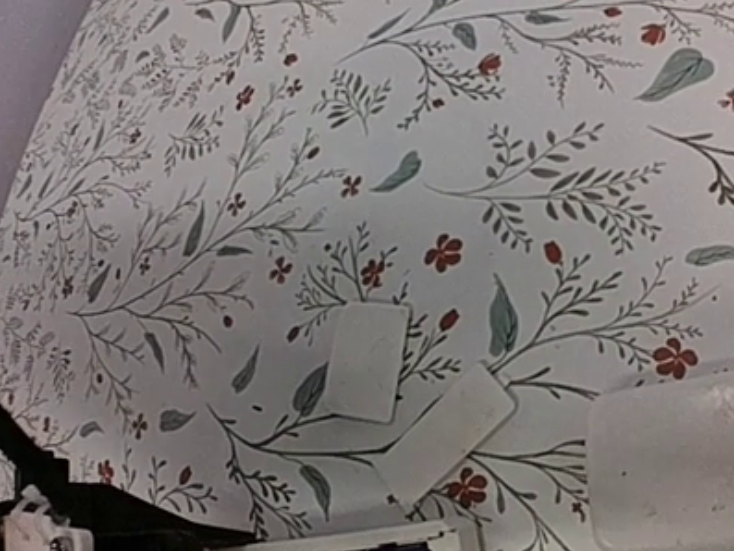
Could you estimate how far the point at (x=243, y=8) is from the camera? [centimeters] Somewhere near 43.5cm.
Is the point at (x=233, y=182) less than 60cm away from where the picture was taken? Yes.
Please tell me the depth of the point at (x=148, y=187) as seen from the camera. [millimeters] I'd say 423mm.
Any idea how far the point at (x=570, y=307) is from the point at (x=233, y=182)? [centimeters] Around 21.8cm.
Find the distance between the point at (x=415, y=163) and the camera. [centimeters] Around 28.5cm.
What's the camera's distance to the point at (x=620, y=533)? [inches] Estimated at 6.7in.
